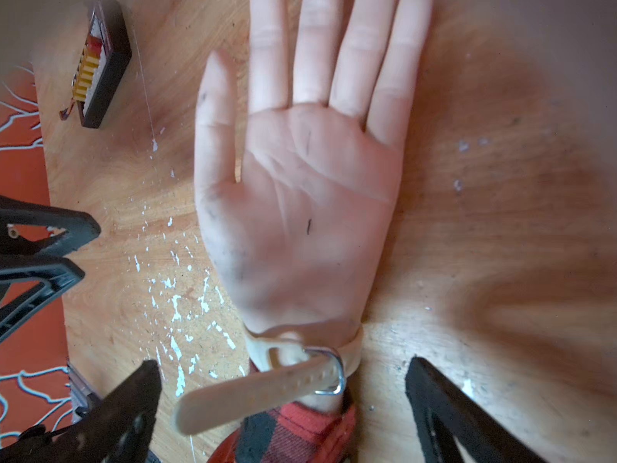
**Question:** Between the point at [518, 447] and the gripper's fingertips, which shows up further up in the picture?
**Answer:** In the picture, the gripper's fingertips appear further up.

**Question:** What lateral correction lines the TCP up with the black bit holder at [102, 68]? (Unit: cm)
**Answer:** That's 21.0 cm to the left.

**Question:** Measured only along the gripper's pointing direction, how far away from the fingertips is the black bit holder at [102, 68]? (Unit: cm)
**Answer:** Around 27.4 cm to go.

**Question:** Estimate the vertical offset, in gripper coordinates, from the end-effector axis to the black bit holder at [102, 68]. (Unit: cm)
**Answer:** The gripper should go 10.5 cm up.

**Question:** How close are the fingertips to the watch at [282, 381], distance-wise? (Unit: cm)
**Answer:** 0.6 cm.

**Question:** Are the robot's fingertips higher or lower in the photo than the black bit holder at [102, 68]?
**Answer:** In the photo, the robot's fingertips appear lower than the black bit holder at [102, 68].

